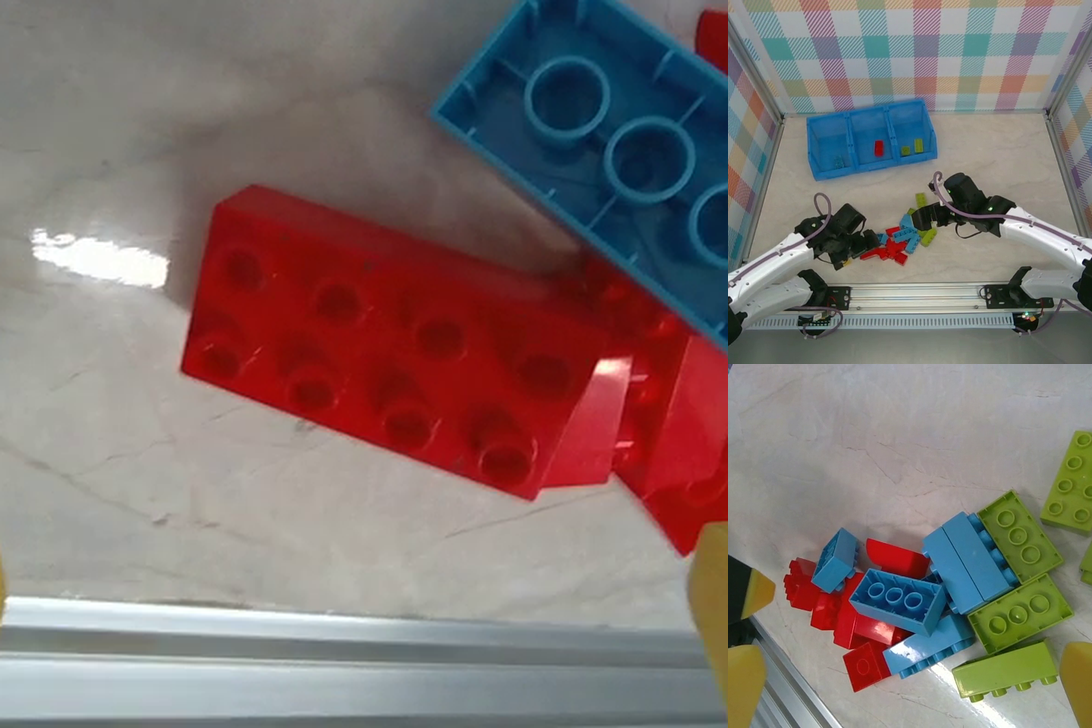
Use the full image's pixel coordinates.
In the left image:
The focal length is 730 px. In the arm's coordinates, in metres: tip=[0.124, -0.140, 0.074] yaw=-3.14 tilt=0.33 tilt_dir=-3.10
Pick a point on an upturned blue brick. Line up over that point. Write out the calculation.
Upturned blue brick: pixel (664, 184)
Where the gripper would land: (282, 428)
Gap right in the image ~ 0.060 m
Gap up in the image ~ 0.037 m
Image right, in the arm's axes = (cos(yaw), sin(yaw)) = (cos(-3.14), sin(-3.14)) = (-1.000, -0.002)
Image up, in the arm's axes = (-sin(yaw), cos(yaw)) = (0.002, -1.000)
Move = gap right * image right + gap up * image up = 0.060 * (-1.000, -0.002) + 0.037 * (0.002, -1.000) = (-0.060, -0.037) m
New position = tip + move = (0.124, -0.140) + (-0.060, -0.037) = (0.064, -0.177) m
Length of the move = sqrt((-0.060)**2 + (-0.037)**2) = 0.070 m
Already lined up (within 0.02 m)? 0.070 >= 0.02, so no
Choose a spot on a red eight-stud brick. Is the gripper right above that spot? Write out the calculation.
Red eight-stud brick: pixel (396, 344)
Where the gripper would land: (282, 428)
Gap right in the image ~ 0.017 m
Gap up in the image ~ 0.015 m
Image right, in the arm's axes = (cos(yaw), sin(yaw)) = (cos(-3.14), sin(-3.14)) = (-1.000, -0.002)
Image up, in the arm's axes = (-sin(yaw), cos(yaw)) = (0.002, -1.000)
Move = gap right * image right + gap up * image up = 0.017 * (-1.000, -0.002) + 0.015 * (0.002, -1.000) = (-0.017, -0.015) m
New position = tip + move = (0.124, -0.140) + (-0.017, -0.015) = (0.107, -0.155) m
Length of the move = sqrt((-0.017)**2 + (-0.015)**2) = 0.023 m
Lined up (within 0.02 m)? 0.023 >= 0.02, so no
